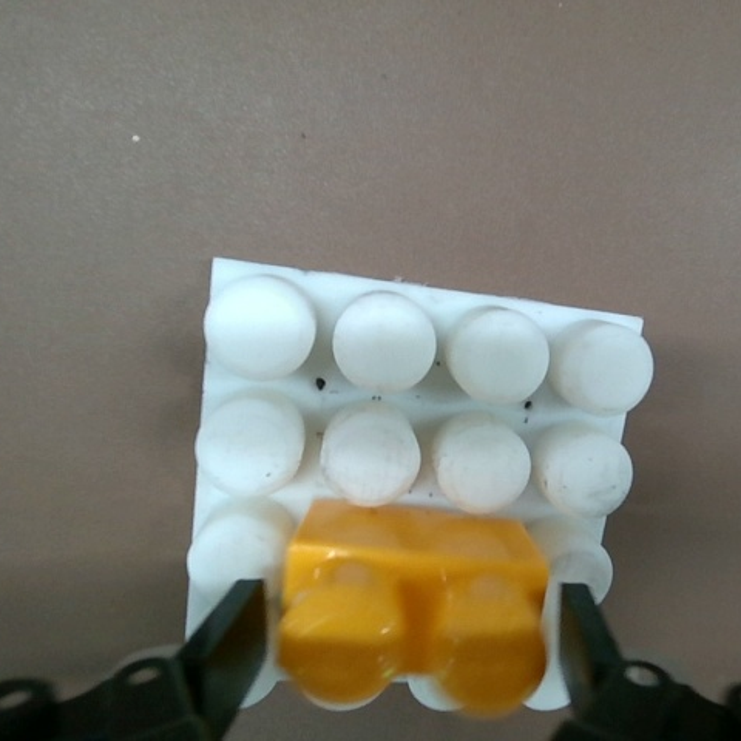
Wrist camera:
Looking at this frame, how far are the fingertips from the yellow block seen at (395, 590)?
27 mm.
